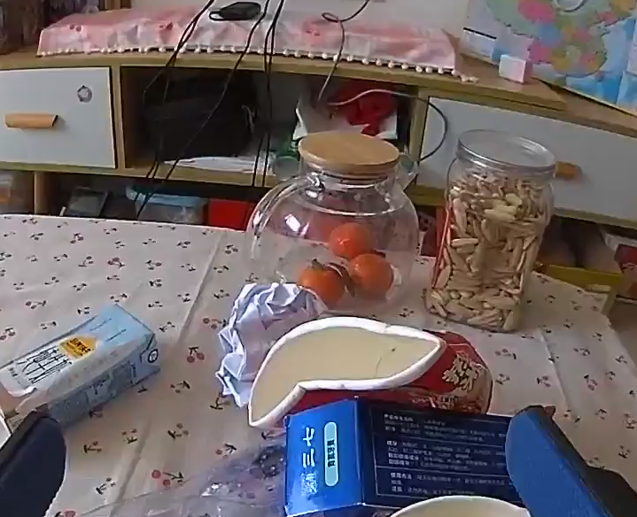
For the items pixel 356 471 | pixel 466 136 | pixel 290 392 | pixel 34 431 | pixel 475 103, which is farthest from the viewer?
pixel 475 103

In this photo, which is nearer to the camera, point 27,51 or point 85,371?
point 85,371

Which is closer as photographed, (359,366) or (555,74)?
(359,366)

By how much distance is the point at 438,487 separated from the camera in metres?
0.226

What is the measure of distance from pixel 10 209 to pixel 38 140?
0.693 feet

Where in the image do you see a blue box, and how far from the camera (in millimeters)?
(400, 459), 231 millimeters

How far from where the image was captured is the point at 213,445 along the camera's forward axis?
326mm

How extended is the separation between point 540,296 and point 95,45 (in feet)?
2.890

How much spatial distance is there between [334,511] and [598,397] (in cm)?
27.6

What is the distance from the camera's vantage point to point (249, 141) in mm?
1027

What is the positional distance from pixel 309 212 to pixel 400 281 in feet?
0.351

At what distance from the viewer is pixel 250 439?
334 mm

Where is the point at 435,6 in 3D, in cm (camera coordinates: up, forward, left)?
(53.4, 105.7, -25.4)

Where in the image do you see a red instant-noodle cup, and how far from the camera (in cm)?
[422, 366], 21.9 cm

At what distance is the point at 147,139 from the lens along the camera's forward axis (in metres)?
1.017

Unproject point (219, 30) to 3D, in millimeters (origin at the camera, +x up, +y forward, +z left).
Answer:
(409, 907, 173)

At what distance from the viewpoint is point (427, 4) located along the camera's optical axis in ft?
3.474

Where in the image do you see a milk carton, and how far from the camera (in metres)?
[76, 366], 0.318 metres

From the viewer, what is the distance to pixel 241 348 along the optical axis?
0.334 metres

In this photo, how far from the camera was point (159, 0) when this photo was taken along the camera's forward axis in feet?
3.593
